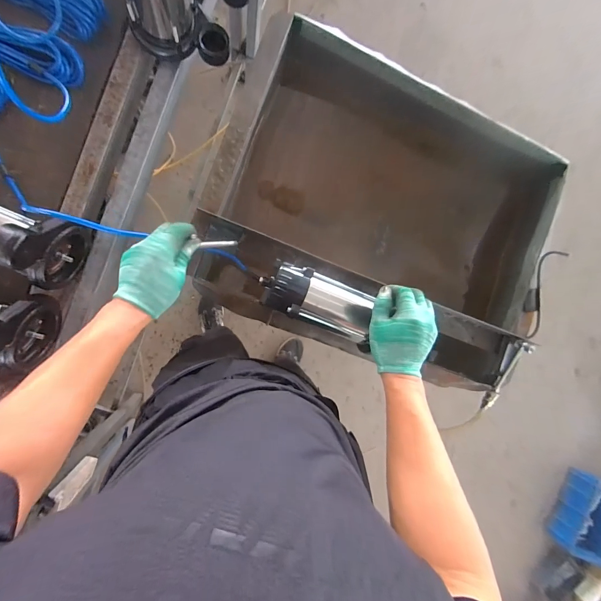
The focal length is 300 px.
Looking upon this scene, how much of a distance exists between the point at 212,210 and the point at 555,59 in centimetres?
200.1

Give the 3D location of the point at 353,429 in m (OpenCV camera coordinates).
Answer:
(0.227, 0.567, 1.353)

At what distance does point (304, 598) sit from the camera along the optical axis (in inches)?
6.85

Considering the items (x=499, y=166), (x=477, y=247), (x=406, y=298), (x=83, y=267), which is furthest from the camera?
(x=477, y=247)

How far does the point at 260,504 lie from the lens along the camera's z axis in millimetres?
219

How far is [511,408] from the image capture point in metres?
1.659

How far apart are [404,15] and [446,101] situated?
1159 mm

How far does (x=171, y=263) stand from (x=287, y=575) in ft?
1.153

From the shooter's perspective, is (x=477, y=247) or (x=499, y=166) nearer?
(x=499, y=166)

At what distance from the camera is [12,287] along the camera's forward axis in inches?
20.19

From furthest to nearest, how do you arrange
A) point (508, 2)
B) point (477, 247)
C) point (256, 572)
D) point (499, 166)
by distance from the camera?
point (508, 2)
point (477, 247)
point (499, 166)
point (256, 572)

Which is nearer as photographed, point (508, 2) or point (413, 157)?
point (413, 157)

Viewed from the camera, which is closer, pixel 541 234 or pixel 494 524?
pixel 541 234

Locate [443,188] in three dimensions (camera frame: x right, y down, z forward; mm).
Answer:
(359, -284, 787)

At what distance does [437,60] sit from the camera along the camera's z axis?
1583 mm

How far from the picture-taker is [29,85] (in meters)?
0.495

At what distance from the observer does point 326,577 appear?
0.191m

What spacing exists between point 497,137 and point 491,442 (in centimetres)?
152.0

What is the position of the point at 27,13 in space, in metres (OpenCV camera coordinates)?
(-0.448, -0.469, 0.467)

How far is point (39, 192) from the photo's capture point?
513 millimetres

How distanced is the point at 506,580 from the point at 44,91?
2.610 m

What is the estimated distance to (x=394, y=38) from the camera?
1.293 m

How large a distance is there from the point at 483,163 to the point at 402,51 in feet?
4.275
